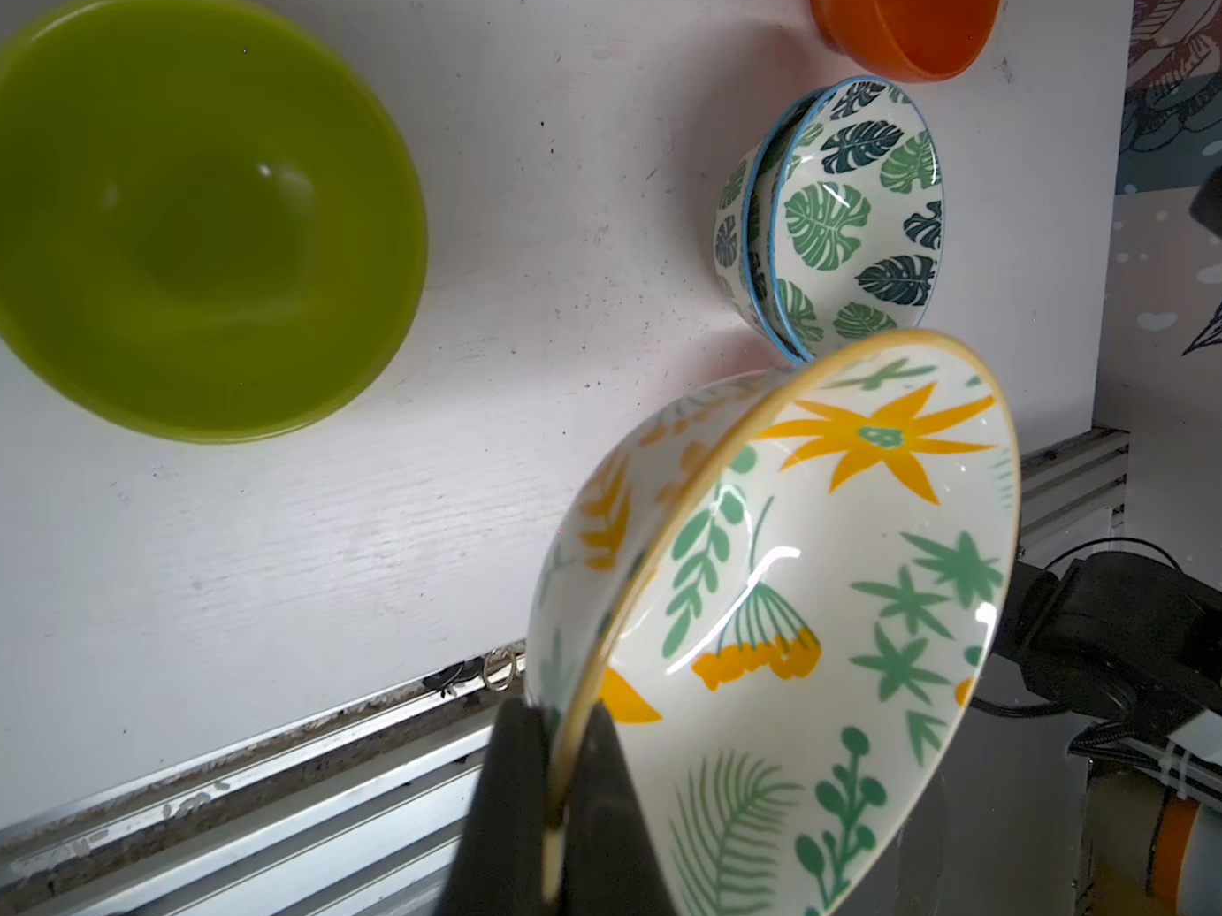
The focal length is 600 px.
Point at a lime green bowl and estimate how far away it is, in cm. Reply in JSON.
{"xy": [189, 225], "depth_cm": 19.4}
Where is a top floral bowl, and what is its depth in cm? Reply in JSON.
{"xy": [773, 590], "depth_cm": 15.4}
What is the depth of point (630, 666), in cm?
14.3
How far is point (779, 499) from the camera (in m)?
0.150
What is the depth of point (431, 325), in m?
0.248
